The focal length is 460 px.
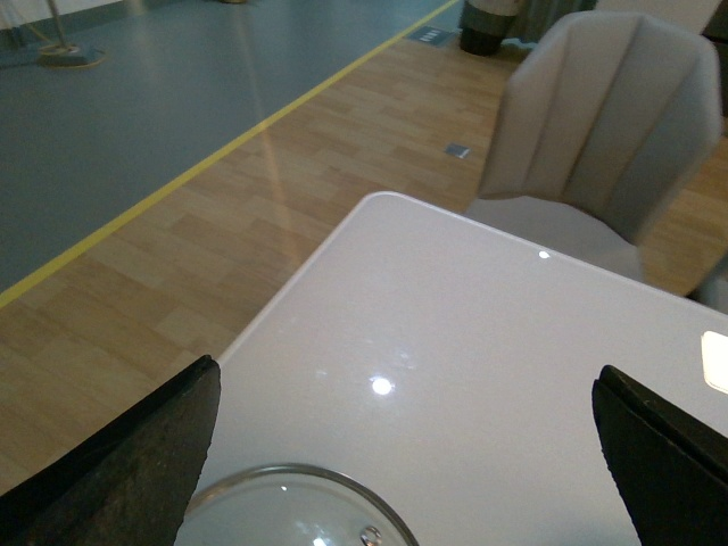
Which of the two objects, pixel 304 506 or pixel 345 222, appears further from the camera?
pixel 345 222

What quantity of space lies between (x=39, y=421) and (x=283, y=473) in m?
1.078

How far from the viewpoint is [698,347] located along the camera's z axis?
0.553 m

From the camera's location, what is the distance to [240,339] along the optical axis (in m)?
0.500

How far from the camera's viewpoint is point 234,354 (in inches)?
19.12

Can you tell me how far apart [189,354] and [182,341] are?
0.179ft

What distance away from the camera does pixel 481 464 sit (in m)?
0.423

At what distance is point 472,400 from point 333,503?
6.97 inches

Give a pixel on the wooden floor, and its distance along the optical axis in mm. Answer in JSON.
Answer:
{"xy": [286, 228], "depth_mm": 1816}

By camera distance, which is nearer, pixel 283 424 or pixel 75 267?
pixel 283 424

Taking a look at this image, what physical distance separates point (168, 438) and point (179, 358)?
1366mm

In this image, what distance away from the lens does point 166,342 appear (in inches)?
53.63

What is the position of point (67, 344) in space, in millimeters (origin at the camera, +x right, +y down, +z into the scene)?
(-862, 188, 1314)

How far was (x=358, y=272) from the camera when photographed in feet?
1.955

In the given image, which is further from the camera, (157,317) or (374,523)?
(157,317)

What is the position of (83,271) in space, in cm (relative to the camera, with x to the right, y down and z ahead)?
(-94.4, -2.8, 152.1)

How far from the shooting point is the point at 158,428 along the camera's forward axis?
0.247 ft

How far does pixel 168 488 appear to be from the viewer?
8.0 centimetres
